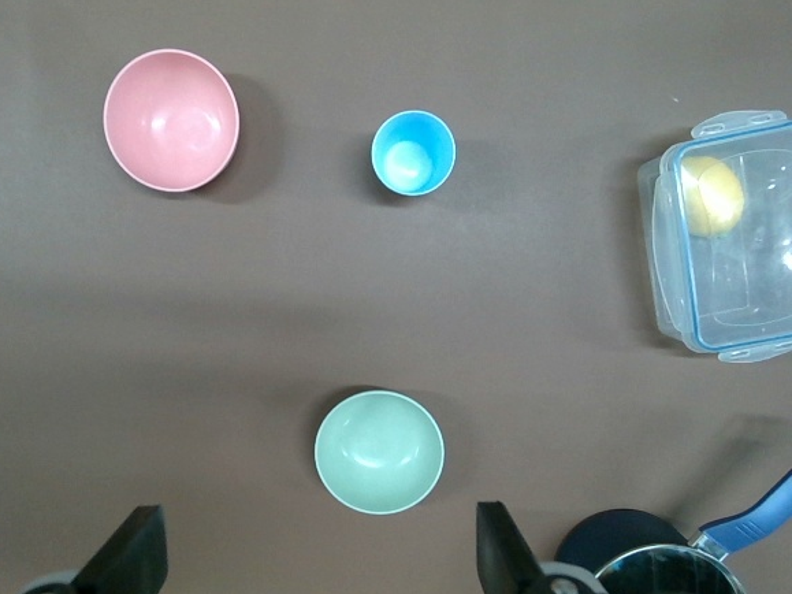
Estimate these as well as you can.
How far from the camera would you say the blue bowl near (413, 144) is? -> 55.1 cm
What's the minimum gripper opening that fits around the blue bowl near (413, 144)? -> 8.1 cm
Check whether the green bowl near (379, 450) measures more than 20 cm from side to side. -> no
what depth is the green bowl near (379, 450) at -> 60.0 cm
